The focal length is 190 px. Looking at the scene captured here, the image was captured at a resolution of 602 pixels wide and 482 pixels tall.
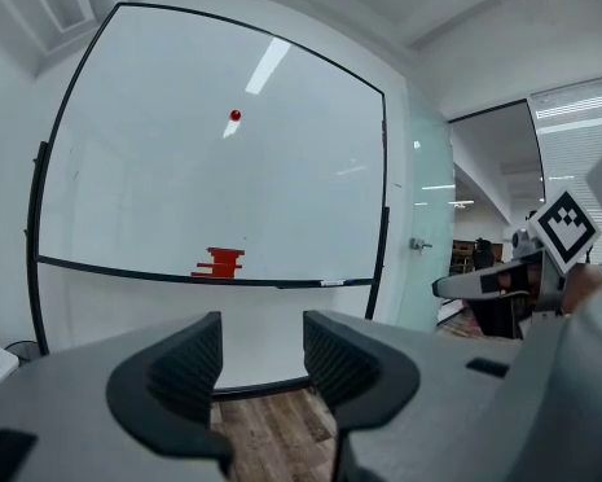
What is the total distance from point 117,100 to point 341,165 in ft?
2.47

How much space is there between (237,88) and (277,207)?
395mm

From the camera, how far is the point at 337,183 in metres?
0.69

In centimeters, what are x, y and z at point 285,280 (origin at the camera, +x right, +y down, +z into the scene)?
(-4.8, 12.6, 62.1)

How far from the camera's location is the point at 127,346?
2.21 inches

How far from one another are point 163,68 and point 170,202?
0.41m

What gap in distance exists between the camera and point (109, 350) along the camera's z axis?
0.05m

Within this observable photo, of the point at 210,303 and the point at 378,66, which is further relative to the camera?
the point at 378,66

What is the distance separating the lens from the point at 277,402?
1006mm

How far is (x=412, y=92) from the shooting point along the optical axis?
1.41 m

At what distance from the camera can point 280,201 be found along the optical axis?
1.915ft

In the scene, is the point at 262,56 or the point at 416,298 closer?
the point at 262,56

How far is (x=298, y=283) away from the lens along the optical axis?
0.64 m

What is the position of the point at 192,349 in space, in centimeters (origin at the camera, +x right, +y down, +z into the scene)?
(-4.9, 5.3, 7.8)

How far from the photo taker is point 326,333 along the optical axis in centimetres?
9.5

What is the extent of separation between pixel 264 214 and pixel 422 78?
254.2 centimetres

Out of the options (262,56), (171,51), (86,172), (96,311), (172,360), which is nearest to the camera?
(172,360)

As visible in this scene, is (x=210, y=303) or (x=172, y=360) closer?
(x=172, y=360)

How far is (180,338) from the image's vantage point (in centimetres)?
7.3

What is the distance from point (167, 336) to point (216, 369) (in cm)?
4.4

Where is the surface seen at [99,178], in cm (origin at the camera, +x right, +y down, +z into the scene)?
(-50.3, -14.9, 31.9)

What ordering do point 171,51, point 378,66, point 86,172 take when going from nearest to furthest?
point 86,172 → point 171,51 → point 378,66

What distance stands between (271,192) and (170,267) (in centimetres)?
35.8
